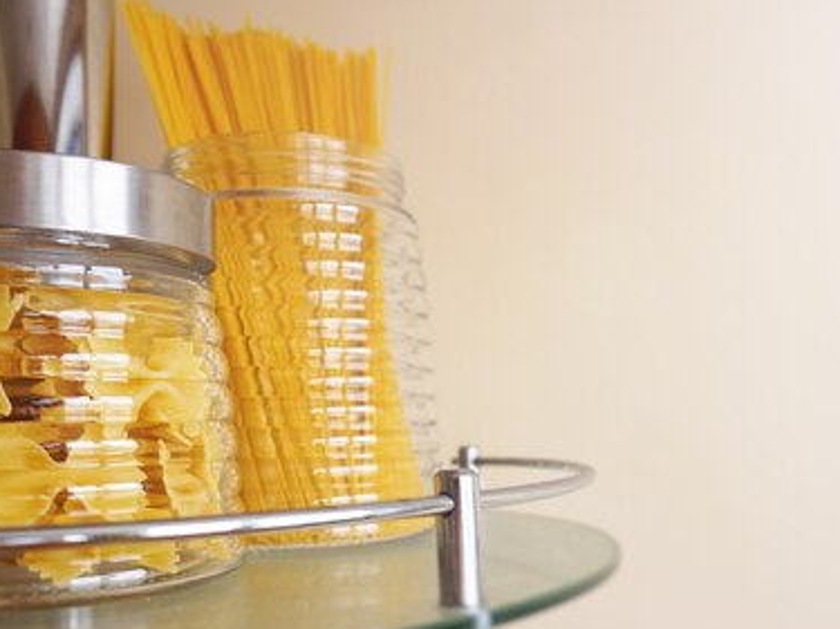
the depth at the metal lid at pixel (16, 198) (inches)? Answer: 16.8 in
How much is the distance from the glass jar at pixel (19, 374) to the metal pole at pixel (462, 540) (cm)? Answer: 15.9 cm
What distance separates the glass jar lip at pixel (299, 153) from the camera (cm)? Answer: 55.9 cm
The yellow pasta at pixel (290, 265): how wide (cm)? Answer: 7.2 cm
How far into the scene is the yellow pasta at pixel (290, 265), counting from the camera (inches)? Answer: 21.9 in
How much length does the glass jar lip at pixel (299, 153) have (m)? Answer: 0.100 m
